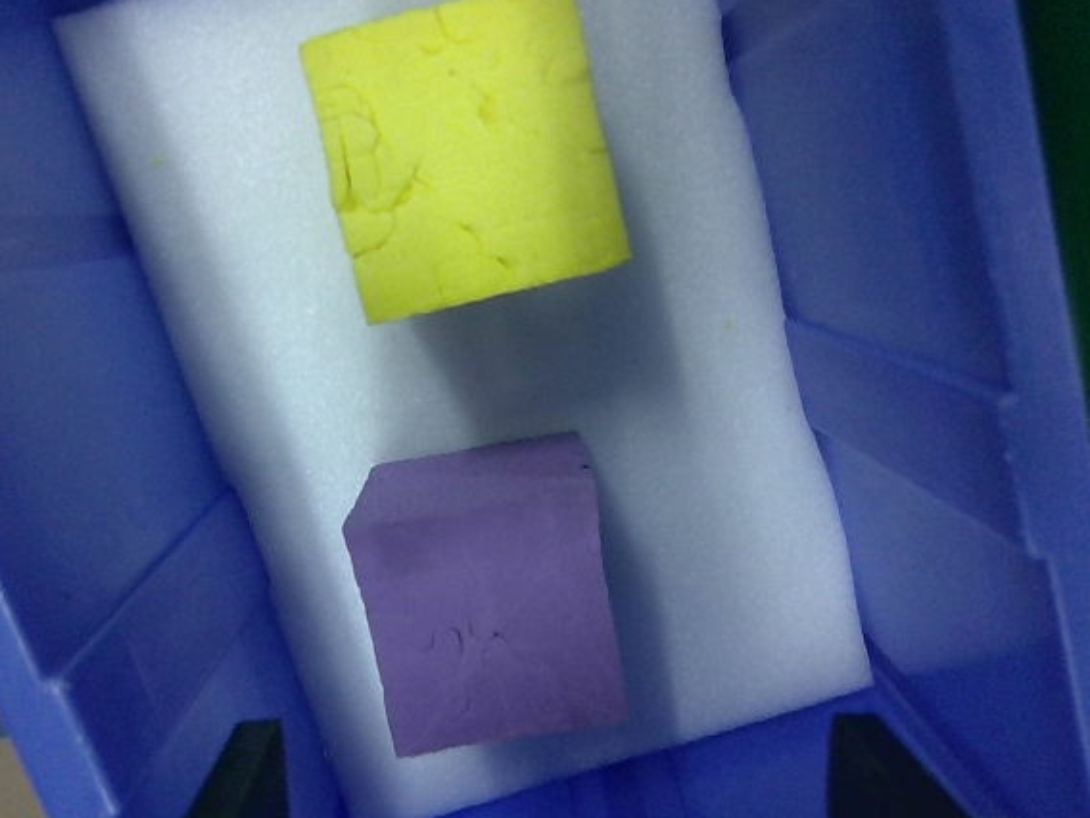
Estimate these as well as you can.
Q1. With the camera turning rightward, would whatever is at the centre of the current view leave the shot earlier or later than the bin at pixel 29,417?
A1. Later

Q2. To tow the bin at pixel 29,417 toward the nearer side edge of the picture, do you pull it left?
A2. Yes

